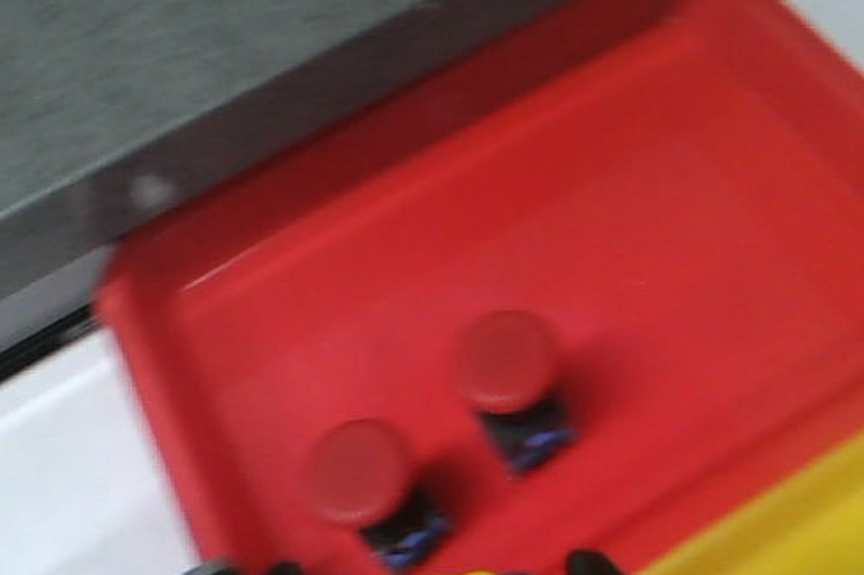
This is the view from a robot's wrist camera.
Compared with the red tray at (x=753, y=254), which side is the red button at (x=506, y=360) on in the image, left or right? Left
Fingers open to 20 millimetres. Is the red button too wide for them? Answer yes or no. Yes
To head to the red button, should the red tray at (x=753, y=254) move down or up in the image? Down
